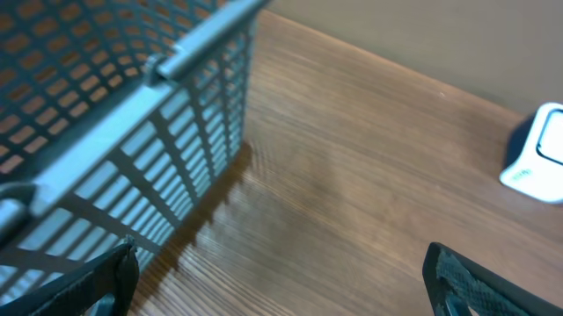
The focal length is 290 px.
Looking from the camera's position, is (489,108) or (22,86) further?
(489,108)

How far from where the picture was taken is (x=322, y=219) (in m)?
0.41

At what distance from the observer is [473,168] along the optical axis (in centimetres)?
47.2

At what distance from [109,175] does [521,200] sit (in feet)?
1.84

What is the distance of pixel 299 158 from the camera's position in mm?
462

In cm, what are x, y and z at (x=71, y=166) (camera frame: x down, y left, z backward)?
(0.4, 10.2, -13.7)

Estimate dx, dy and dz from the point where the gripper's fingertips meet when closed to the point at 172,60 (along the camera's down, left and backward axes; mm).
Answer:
(-90, 61, -66)

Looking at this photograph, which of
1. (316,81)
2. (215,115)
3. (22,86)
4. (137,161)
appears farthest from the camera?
(316,81)

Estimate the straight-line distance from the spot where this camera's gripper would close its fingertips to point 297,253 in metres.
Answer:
0.31

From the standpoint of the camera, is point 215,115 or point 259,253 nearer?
point 215,115

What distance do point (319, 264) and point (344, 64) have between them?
1.286 feet

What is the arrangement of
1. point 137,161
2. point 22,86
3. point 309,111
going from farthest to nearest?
point 309,111 > point 22,86 > point 137,161

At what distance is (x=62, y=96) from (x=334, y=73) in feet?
1.47

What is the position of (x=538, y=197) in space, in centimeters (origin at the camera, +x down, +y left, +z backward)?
(6.2, -40.6, -44.6)

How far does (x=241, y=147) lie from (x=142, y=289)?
0.785 ft

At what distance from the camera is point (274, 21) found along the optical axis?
62.7 centimetres

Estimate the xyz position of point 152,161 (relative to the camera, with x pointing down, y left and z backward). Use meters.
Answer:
(0.002, 0.099, -0.218)

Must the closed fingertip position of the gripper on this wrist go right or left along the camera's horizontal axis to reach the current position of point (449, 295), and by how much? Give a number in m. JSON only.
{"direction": "right", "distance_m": 0.049}

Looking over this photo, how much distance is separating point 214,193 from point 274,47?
336mm

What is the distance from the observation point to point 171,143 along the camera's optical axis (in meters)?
0.23

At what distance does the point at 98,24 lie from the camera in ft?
1.25

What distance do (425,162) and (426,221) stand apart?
0.338 ft

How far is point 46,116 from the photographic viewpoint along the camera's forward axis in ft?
1.27

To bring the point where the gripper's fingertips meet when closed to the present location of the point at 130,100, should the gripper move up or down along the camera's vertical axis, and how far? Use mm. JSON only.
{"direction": "up", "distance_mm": 66}

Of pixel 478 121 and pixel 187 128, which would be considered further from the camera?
pixel 478 121

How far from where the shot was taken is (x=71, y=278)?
0.228ft

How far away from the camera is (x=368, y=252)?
1.298 ft
